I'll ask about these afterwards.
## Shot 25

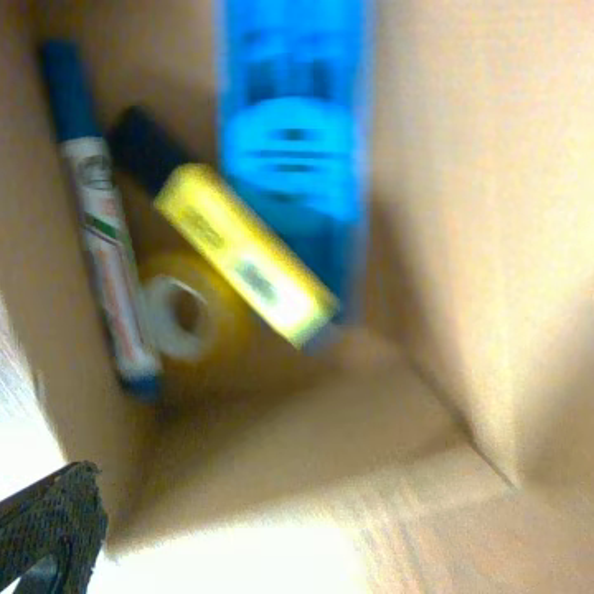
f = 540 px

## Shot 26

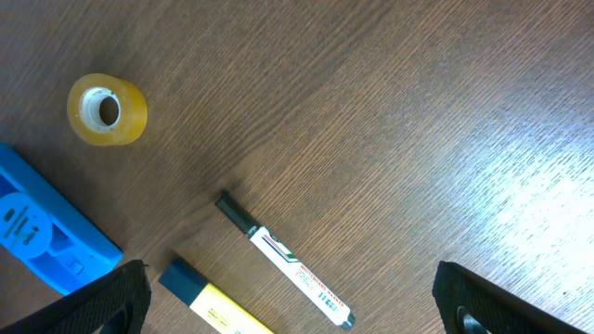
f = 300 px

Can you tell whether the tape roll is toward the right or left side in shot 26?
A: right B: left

B

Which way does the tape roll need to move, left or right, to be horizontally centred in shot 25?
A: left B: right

B

